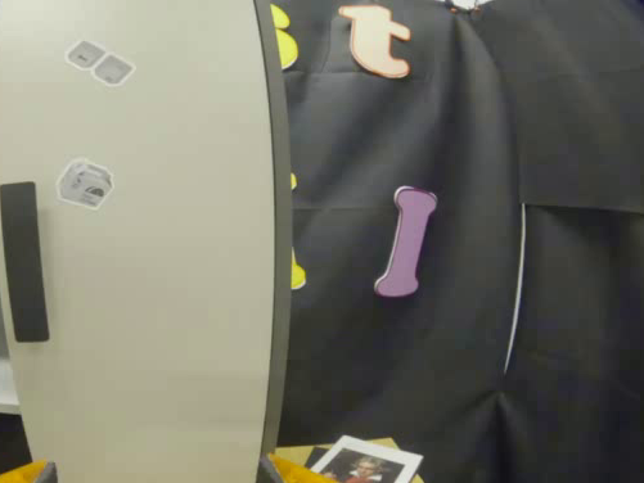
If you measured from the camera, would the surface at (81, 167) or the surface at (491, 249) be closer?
The surface at (81, 167)
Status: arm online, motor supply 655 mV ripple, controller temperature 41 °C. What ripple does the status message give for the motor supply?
The motor supply ripple is 655 mV.
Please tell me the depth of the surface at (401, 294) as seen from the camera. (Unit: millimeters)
About 992 millimeters
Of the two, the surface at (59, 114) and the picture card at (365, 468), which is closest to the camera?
The surface at (59, 114)
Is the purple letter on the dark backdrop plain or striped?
Plain
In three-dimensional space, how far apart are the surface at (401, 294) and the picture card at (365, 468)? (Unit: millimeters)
About 483 millimeters
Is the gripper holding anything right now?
No, the gripper doesn't appear to be holding anything.
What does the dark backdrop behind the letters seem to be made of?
Black fabric or plastic sheeting
